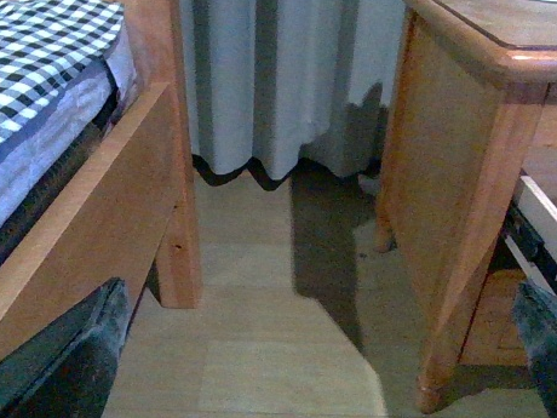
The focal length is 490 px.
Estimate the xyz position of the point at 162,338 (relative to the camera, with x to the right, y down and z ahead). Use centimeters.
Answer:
(-17.6, 19.6, 73.7)

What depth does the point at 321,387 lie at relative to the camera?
2.195 ft

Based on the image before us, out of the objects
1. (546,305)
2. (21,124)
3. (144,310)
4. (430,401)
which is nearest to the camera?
(546,305)

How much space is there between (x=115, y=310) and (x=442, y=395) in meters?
0.660

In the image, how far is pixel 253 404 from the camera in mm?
647

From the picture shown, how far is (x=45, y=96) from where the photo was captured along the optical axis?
336 mm

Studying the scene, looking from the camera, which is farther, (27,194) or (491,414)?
(491,414)

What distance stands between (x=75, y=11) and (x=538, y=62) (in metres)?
0.409

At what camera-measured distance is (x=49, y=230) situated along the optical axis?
30.8cm

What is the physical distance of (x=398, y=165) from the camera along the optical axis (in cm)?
70.8

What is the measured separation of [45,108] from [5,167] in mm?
69

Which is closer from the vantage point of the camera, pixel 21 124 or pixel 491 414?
pixel 21 124

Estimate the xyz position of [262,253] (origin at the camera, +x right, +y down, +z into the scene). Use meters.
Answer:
(-0.031, 0.085, 0.923)

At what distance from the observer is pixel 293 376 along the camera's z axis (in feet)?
2.242

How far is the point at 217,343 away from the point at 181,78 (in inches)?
15.33

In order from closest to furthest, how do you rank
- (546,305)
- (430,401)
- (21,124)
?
(546,305) → (21,124) → (430,401)

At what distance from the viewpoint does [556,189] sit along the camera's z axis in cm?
46.7

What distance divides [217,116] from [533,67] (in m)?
0.710

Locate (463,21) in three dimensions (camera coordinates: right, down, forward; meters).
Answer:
(0.179, -0.182, 0.463)

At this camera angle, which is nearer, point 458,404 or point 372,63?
point 458,404

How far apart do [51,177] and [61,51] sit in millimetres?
105

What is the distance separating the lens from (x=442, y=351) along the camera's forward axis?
56.3cm

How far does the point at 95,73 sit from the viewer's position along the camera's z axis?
425 millimetres
